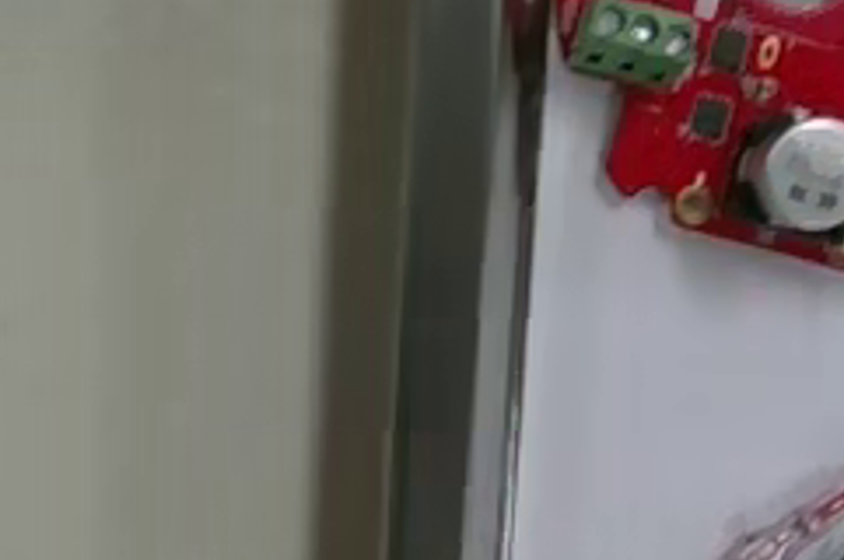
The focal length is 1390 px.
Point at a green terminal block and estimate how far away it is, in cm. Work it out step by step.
Location: (614, 36)
Endpoints: (581, 28), (695, 61)
Apparent size = √((695 − 581)² + (61 − 28)²) = 119 px
Real size ≈ 1.8 cm
Distance from the camera = focal length × real size ÷ apparent size = 1390 × 1.8 ÷ 119 = 21.0 cm
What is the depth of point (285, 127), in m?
0.20
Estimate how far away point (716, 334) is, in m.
0.23
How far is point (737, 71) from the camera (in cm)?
21.2
